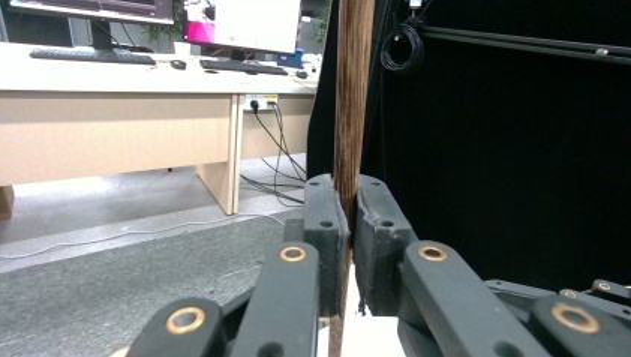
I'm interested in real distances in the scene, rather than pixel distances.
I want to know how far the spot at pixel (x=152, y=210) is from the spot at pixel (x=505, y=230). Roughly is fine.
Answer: 5 feet
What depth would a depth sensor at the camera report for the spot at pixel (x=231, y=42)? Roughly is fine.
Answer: 6 feet
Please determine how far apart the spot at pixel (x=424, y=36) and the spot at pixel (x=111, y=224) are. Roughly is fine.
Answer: 5 feet
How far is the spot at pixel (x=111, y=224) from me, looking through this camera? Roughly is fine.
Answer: 5 feet
